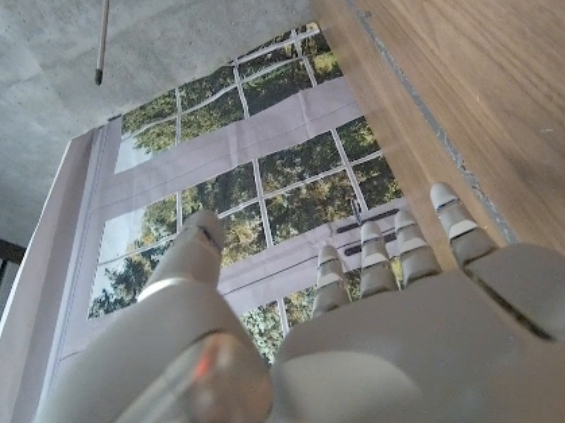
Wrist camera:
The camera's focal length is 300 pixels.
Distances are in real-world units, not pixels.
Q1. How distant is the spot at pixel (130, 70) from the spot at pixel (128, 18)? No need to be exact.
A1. ~15 cm

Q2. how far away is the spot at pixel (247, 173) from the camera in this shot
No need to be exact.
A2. ~73 cm

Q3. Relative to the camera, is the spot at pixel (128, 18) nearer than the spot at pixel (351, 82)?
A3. No

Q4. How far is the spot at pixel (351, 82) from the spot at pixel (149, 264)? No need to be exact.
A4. ~58 cm

